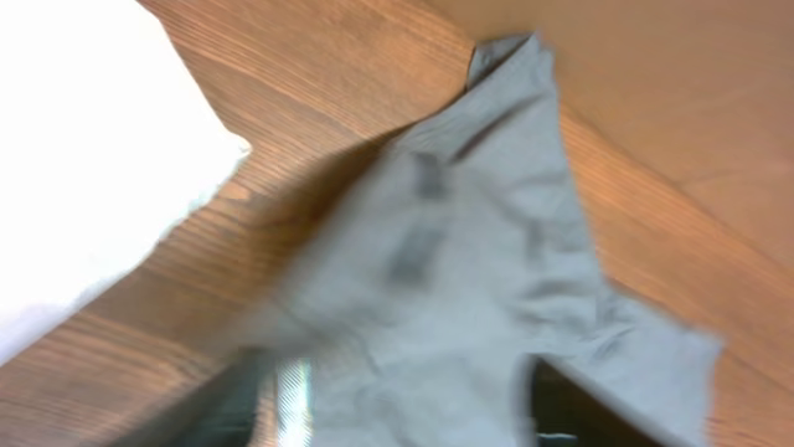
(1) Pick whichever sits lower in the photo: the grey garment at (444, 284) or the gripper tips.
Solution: The gripper tips.
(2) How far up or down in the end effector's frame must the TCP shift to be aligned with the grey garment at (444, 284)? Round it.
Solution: Down: 14 cm.
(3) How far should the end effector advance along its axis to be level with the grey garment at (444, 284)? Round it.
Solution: About 24 cm.
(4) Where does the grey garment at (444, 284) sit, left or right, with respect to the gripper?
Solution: Right.
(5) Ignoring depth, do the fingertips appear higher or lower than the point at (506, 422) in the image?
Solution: Higher.
